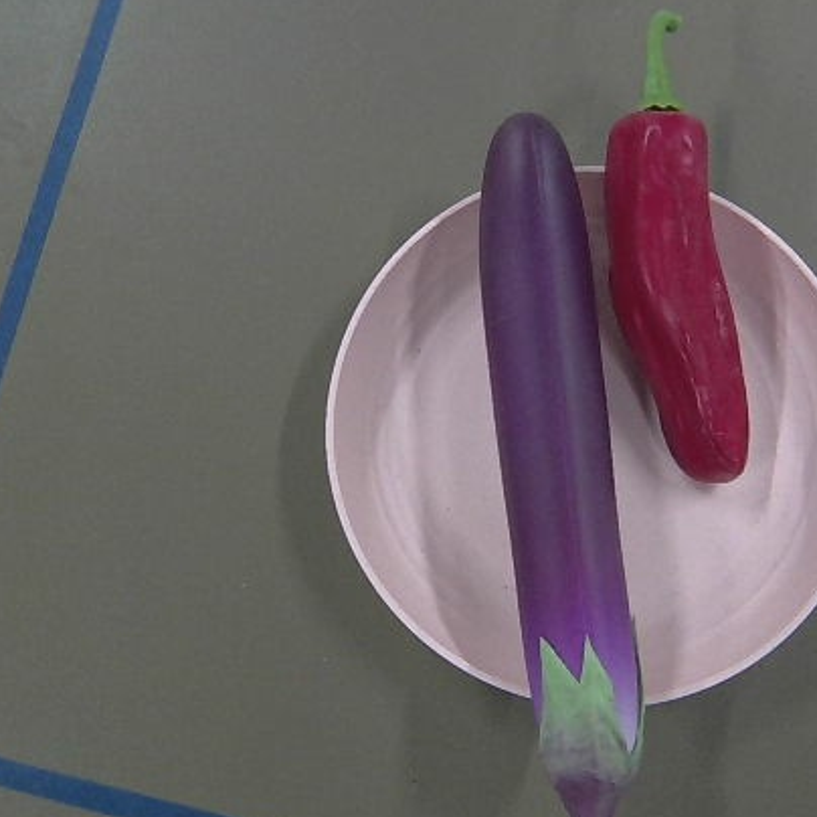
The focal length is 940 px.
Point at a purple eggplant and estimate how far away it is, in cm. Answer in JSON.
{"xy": [534, 247], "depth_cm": 32.6}
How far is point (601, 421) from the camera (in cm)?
32.8
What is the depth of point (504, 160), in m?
0.335
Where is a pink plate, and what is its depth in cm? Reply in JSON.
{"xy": [733, 561], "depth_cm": 36.1}
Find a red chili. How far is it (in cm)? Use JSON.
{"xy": [674, 308], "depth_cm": 33.2}
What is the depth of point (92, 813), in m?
0.358
